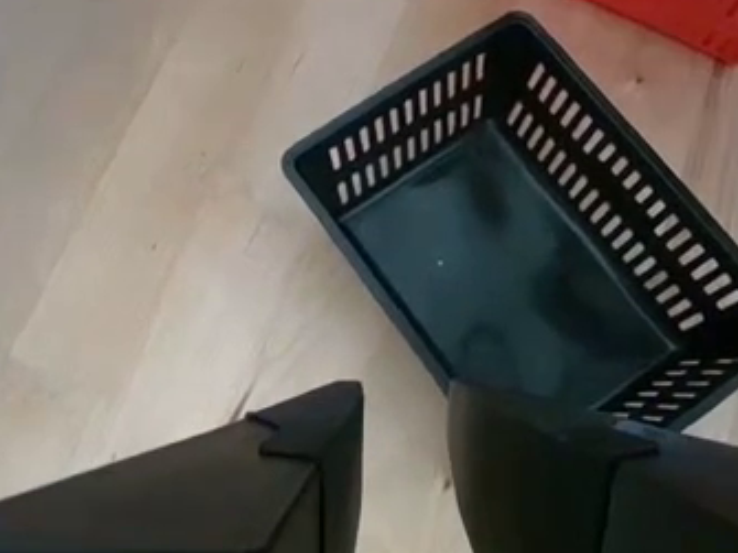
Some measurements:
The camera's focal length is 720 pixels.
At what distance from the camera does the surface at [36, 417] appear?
About 286 millimeters
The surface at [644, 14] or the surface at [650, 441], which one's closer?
The surface at [650, 441]
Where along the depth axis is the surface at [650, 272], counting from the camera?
About 291 millimeters
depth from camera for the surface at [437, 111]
About 297 millimeters
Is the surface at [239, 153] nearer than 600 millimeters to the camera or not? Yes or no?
Yes
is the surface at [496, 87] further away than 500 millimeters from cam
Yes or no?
No
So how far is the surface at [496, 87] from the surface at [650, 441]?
About 258 millimeters
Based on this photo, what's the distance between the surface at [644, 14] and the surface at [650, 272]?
About 127 millimeters
